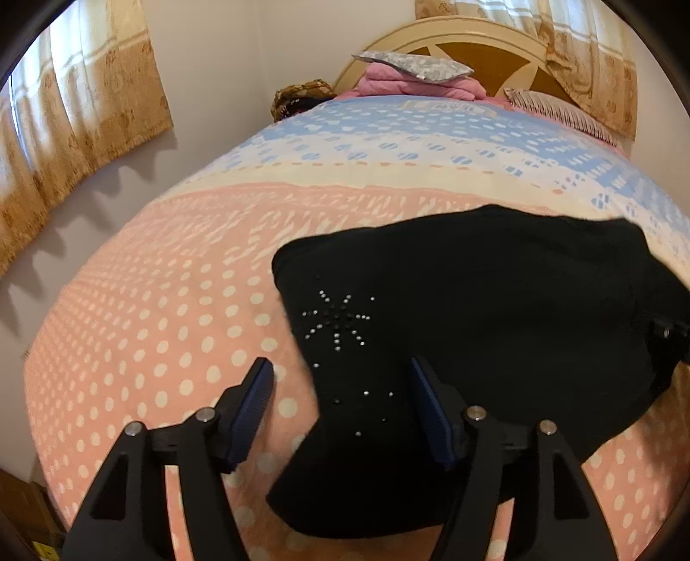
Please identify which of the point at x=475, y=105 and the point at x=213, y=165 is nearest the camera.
point at x=213, y=165
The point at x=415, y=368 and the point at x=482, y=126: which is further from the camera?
point at x=482, y=126
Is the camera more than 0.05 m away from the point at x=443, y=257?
yes
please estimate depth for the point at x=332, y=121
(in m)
0.537
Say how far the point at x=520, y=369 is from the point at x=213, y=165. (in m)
0.541
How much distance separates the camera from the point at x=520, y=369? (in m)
0.085
